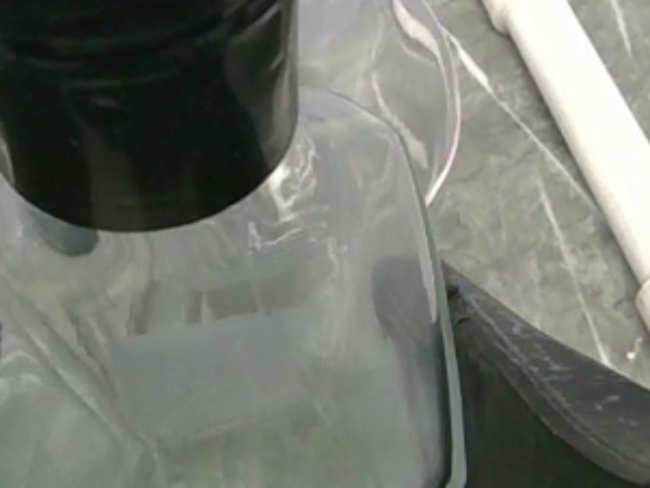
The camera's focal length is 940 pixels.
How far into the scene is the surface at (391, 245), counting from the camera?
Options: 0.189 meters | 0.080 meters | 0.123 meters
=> 0.123 meters
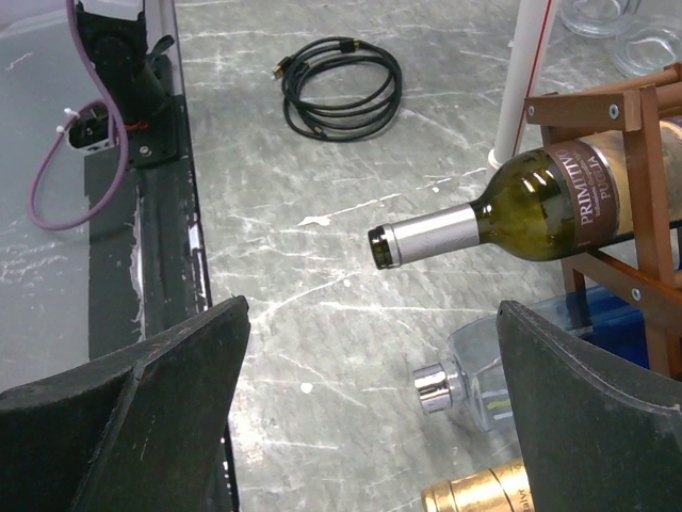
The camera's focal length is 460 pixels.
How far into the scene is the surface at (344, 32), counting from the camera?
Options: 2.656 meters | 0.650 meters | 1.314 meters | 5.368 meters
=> 0.650 meters
